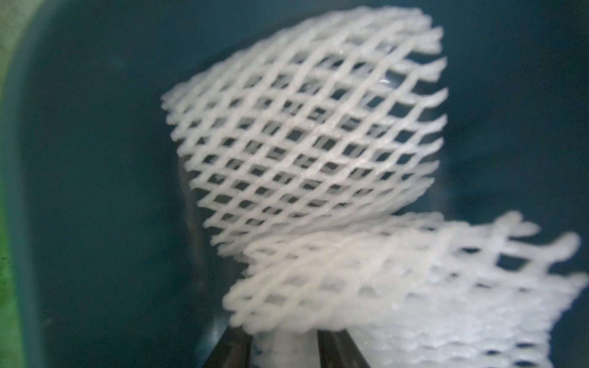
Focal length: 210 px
> What distance is the spot at pixel <482, 77> from the camera at? No need to be exact.
In this image, the depth of the spot at pixel <482, 77> is roughly 75 mm.
> At what distance from the camera does the spot at pixel <218, 267> appear? No need to be exact.
The spot at pixel <218, 267> has a depth from the camera of 106 mm.
> How far does the camera sit from the spot at pixel <251, 21>? No need to be exact.
The camera depth at the spot at pixel <251, 21> is 63 mm.
> Say how much deeper the spot at pixel <188, 247> sits than the spot at pixel <474, 45>. No need to be exact.
From the camera, the spot at pixel <188, 247> is more distant than the spot at pixel <474, 45> by 27 mm.
> Is it the case that the spot at pixel <103, 73> is closer to the camera than the spot at pixel <478, 173>?
yep
